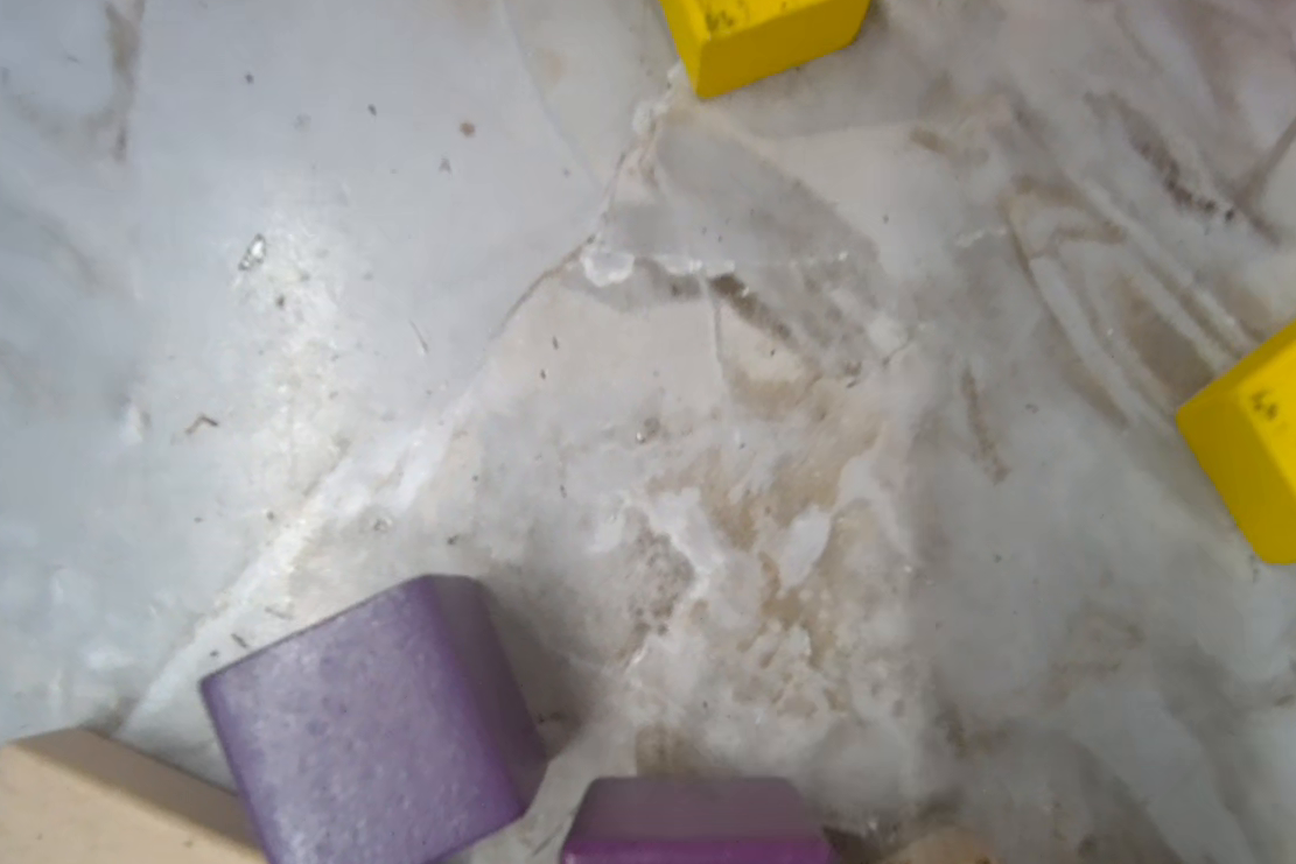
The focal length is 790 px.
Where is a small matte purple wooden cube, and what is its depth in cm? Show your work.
Location: (373, 724)
Opposite edges: (330, 618), (435, 863)
Apparent size = √((435 - 330)² + (863 - 618)²) = 267 px
True size ≈ 3.0 cm
Distance = focal length × true size / apparent size = 790 × 3.0 / 267 = 8.9 cm
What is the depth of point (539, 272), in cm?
12.9
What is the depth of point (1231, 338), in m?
0.138
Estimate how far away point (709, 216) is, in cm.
13.2
